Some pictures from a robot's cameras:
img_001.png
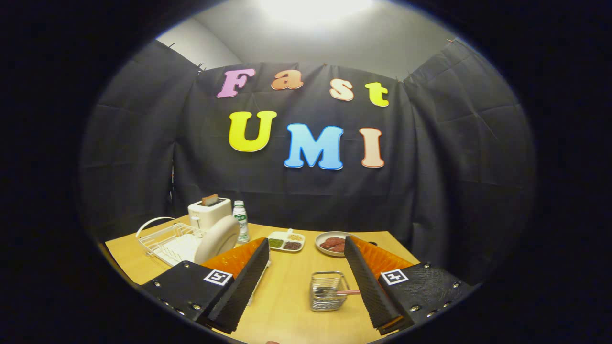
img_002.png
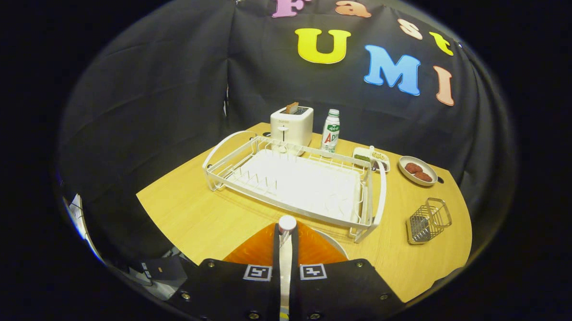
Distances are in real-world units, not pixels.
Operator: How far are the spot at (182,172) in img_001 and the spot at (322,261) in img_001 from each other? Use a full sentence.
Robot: A straight line from the spot at (182,172) in img_001 to the spot at (322,261) in img_001 would be 111.5 cm long.
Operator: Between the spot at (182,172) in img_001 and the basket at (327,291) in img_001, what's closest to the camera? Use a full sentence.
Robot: Between the basket at (327,291) in img_001 and the spot at (182,172) in img_001, the nearer to the camera turns out to be the basket at (327,291) in img_001.
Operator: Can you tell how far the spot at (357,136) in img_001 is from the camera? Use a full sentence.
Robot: The z-distance from the camera to the spot at (357,136) in img_001 is 95.5 cm.
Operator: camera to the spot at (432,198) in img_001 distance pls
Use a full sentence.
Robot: The depth of the spot at (432,198) in img_001 is 76.9 cm.
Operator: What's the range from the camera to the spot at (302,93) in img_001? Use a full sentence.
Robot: The distance from the camera to the spot at (302,93) in img_001 comes out to 95.7 cm.
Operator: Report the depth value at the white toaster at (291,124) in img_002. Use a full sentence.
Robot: As far as I can tell, the white toaster at (291,124) in img_002 is 48.7 cm from the camera.
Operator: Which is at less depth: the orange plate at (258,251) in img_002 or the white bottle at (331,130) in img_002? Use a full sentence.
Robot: Of the orange plate at (258,251) in img_002 and the white bottle at (331,130) in img_002, the one in front from the camera's view is the orange plate.
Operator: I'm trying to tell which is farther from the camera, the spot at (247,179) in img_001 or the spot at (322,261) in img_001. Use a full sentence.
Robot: Between the spot at (247,179) in img_001 and the spot at (322,261) in img_001, the more distant from the lens is the spot at (247,179) in img_001.
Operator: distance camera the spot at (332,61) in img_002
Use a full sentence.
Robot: The range from the camera to the spot at (332,61) in img_002 is 70.1 cm.
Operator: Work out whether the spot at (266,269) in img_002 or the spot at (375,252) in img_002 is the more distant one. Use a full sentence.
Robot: Comparing how far the spot at (266,269) in img_002 and the spot at (375,252) in img_002 are from the camera, the farther is the spot at (375,252) in img_002.
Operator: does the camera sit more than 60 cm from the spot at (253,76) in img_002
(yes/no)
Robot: yes
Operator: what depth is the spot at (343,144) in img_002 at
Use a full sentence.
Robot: Measured from the camera, the spot at (343,144) in img_002 is 69.6 cm away.
